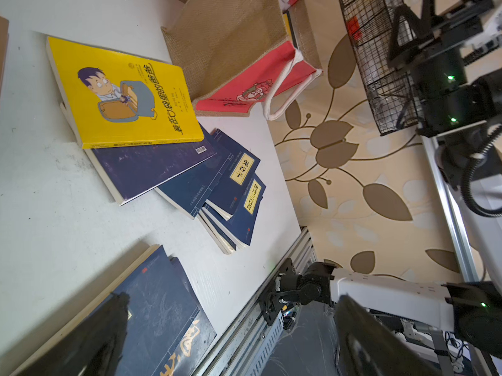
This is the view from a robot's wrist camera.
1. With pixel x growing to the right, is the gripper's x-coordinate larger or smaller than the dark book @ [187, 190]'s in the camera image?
Larger
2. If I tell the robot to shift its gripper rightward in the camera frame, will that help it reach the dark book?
No
